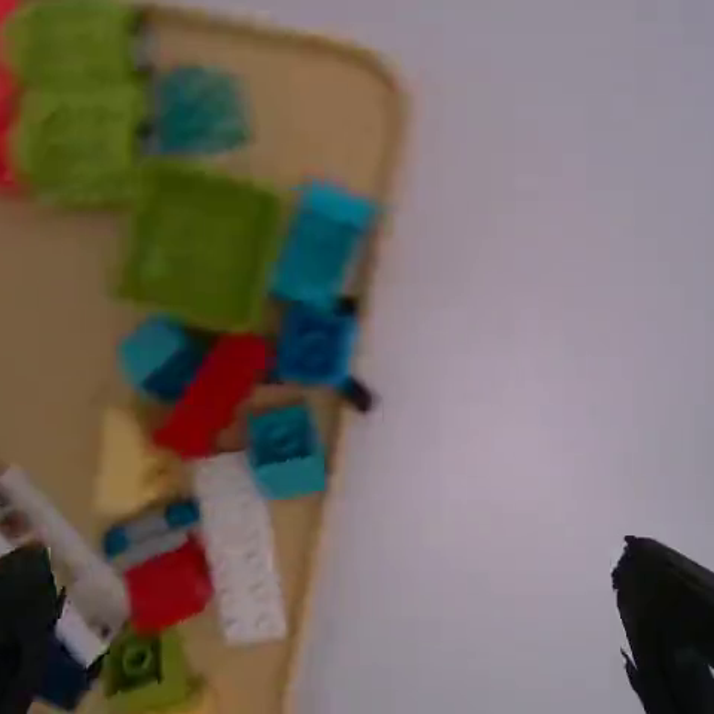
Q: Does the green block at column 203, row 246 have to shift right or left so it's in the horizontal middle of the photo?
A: Right.
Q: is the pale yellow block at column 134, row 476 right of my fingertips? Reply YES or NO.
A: NO.
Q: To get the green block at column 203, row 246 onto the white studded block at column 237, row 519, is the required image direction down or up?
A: Down.
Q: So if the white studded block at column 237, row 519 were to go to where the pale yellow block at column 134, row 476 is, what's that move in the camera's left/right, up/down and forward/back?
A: 0.043 metres left / 0.026 metres up / 0.022 metres back.
